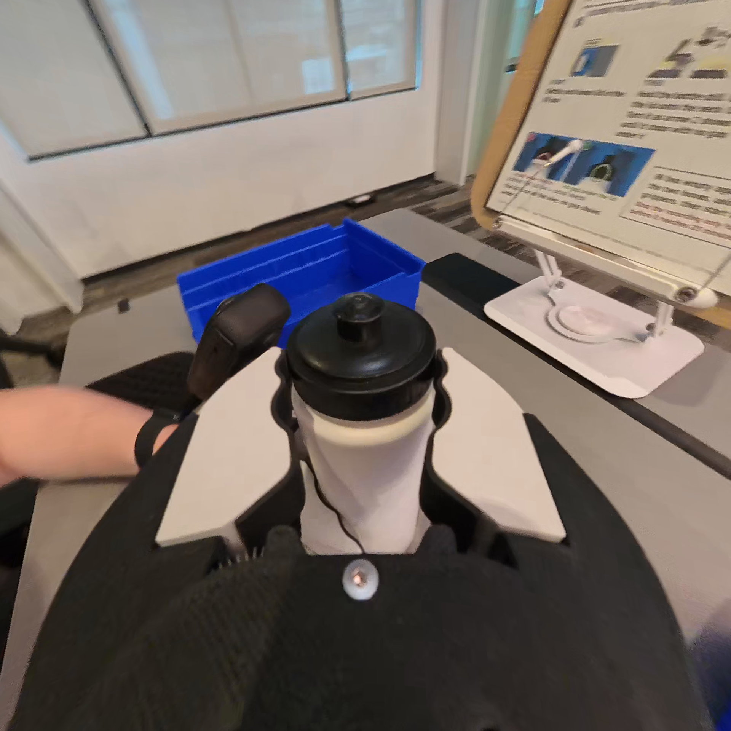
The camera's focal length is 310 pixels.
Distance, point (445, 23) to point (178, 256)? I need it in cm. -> 291.3 centimeters.
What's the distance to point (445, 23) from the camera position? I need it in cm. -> 252.4 centimeters.
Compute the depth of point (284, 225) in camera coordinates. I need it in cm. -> 279.3 centimeters.
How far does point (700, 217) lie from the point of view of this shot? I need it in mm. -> 238 millimeters.
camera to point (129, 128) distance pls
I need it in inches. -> 79.3 inches.
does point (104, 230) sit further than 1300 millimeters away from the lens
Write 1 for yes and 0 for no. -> 1
